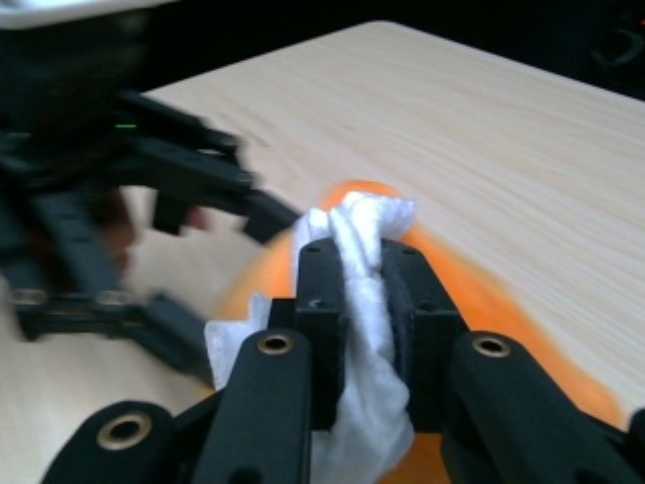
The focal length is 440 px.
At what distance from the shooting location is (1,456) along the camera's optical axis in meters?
0.208

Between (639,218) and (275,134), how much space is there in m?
0.308

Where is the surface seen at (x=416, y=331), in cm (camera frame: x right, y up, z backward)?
(1.6, -1.5, -7.5)

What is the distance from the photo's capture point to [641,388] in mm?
225

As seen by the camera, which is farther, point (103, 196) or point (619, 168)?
point (619, 168)

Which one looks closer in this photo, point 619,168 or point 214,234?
point 214,234

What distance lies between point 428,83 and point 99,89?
1.379 feet

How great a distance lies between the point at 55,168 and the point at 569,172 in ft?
1.205

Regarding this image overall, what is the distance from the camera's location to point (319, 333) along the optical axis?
0.074 m

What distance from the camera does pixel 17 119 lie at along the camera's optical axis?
0.133 meters

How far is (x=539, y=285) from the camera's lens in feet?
0.907

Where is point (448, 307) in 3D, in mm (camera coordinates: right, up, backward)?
(22, -11, -76)

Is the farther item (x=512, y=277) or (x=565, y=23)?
(x=565, y=23)

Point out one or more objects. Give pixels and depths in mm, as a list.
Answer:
- white wipe (361,303): 89 mm

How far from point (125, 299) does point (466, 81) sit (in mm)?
469

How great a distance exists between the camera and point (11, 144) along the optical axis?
0.450ft

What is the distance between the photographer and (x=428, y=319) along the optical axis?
2.92 inches

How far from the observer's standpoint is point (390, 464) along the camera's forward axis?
77mm
